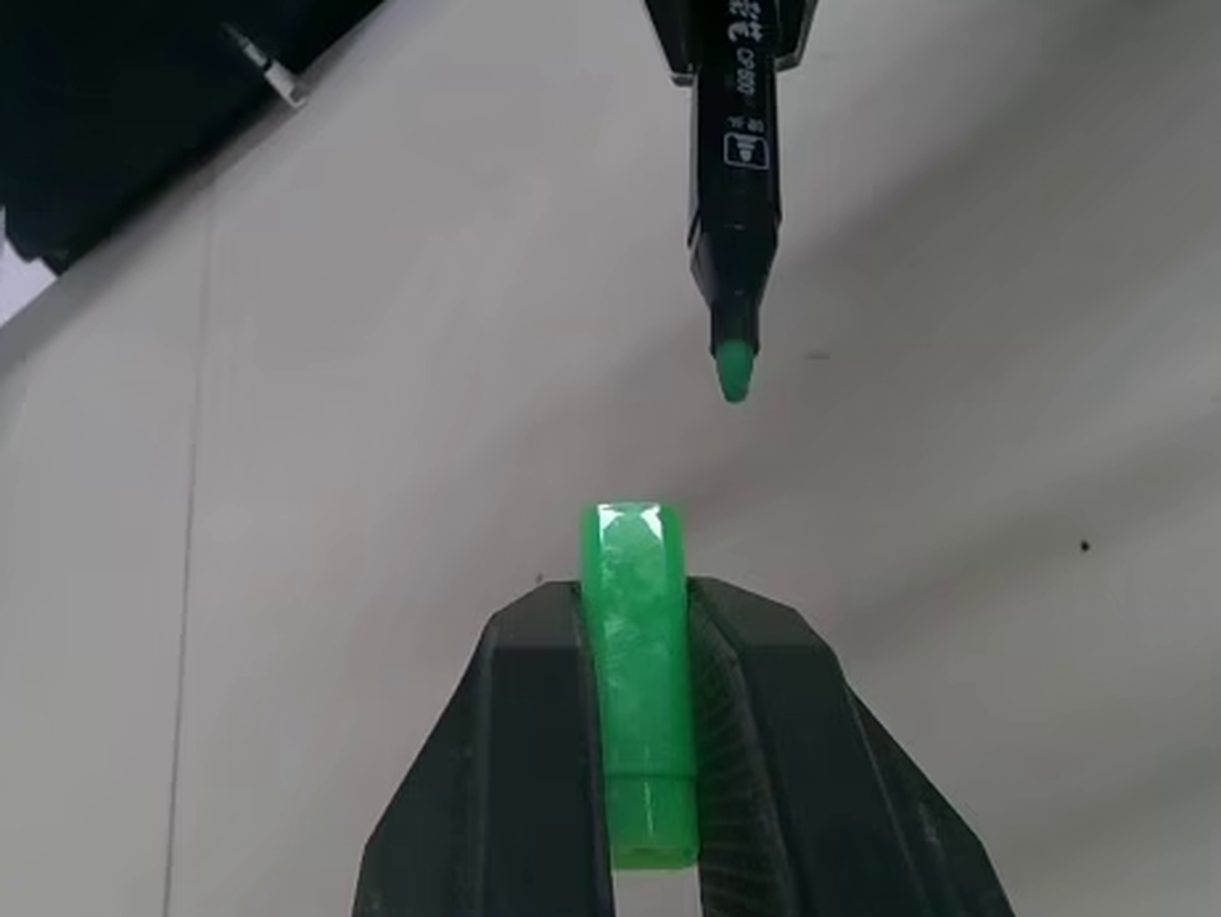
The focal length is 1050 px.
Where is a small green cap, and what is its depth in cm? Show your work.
Location: (632, 664)
Opposite edges: (627, 504), (653, 868)
Size in pixels = √((653 - 627)² + (868 - 504)²) = 365 px
Physical size ≈ 3.3 cm
Depth = focal length × physical size / size in pixels = 1050 × 3.3 / 365 = 9.5 cm
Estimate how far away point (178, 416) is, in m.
0.426
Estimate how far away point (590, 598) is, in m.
0.095
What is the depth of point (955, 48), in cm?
24.5
